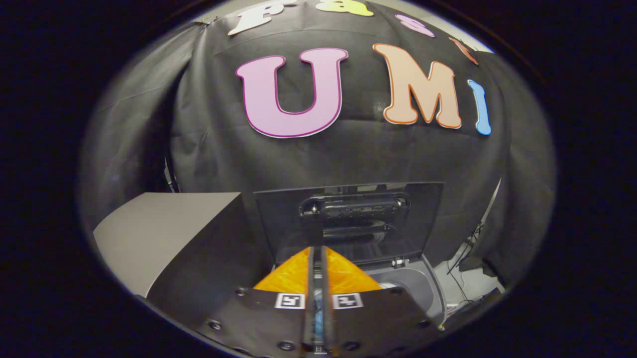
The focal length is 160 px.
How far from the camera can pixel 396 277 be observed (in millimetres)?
284

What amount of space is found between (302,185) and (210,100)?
43.9cm

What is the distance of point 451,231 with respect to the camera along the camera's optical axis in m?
0.563

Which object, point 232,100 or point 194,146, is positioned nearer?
point 232,100

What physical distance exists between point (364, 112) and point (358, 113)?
0.047 ft

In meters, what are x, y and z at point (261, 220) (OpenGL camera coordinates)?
(-0.113, -0.074, -0.279)

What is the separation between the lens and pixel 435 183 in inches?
9.82

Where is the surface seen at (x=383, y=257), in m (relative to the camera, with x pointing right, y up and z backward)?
(0.140, -0.190, -0.321)

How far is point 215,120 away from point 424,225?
2.125 ft

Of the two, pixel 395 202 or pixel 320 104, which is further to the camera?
pixel 320 104

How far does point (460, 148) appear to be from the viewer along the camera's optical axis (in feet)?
1.311

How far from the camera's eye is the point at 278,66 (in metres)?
0.302

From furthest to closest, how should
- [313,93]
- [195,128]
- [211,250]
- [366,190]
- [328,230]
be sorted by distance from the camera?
1. [195,128]
2. [313,93]
3. [328,230]
4. [366,190]
5. [211,250]

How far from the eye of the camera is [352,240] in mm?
298

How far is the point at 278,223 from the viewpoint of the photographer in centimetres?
28.3

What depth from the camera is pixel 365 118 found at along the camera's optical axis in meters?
0.371

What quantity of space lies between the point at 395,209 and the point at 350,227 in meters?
0.091

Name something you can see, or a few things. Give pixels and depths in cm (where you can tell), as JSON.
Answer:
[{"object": "grey flat-topped box", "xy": [164, 233]}, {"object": "black handle bar", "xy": [354, 205], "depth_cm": 26.5}, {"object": "pale floor", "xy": [473, 284]}]
